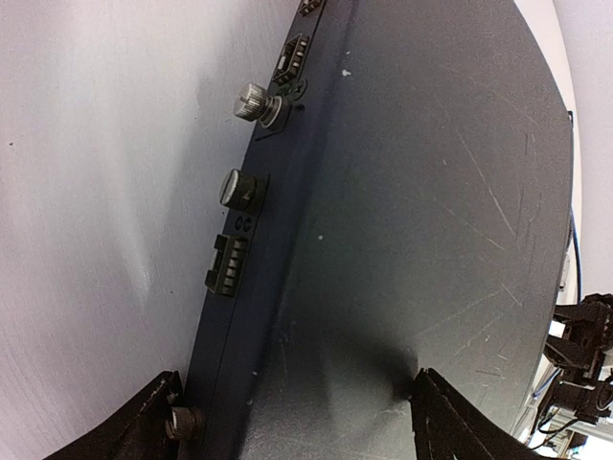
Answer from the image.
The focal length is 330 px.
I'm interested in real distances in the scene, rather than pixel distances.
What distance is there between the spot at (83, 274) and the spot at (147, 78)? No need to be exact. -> The straight-line distance between the spot at (83, 274) and the spot at (147, 78) is 0.06 m.
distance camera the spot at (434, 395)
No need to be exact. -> Seen from the camera, the spot at (434, 395) lies at a depth of 0.08 m.
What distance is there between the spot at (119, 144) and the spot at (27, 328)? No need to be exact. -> A straight line from the spot at (119, 144) to the spot at (27, 328) would be 0.06 m long.
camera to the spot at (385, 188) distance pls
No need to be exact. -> From where the picture was taken, the spot at (385, 188) is about 0.08 m away.
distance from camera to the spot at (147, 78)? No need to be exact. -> The spot at (147, 78) sits 0.08 m from the camera.
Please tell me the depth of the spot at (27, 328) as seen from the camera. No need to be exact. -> The camera sees the spot at (27, 328) at a depth of 0.07 m.
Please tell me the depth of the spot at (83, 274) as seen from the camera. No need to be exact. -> The z-distance from the camera to the spot at (83, 274) is 0.08 m.
